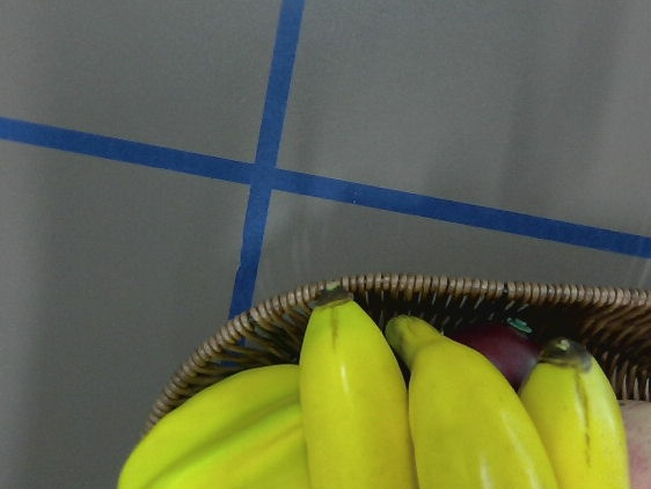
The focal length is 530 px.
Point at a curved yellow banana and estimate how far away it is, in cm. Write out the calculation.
Location: (478, 447)
Opposite edges: (410, 424), (519, 400)
Size in the image = sqrt((519 - 410)^2 + (424 - 400)^2) = 112 px
Actual size: about 3.1 cm
Depth = focal length * actual size / size in the image = 530 * 3.1 / 112 = 14.7 cm
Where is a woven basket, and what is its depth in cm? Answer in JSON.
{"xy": [643, 335], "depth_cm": 23.5}
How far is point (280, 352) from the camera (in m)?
0.237
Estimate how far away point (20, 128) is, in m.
0.268
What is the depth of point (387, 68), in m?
0.256
